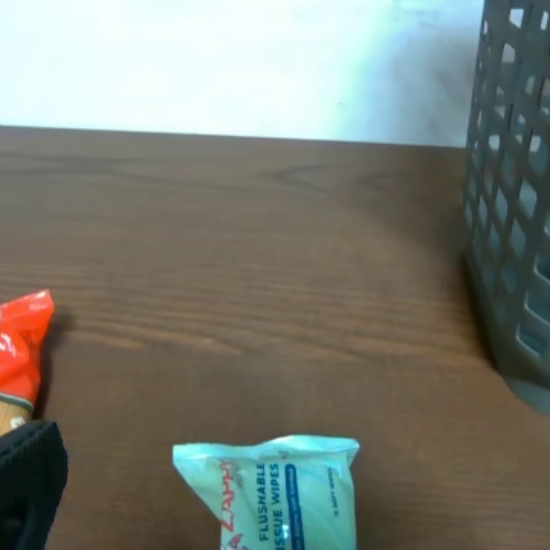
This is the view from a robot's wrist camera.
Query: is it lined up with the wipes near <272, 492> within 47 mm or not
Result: No.
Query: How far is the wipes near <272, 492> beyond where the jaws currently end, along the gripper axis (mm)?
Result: About 70 mm.
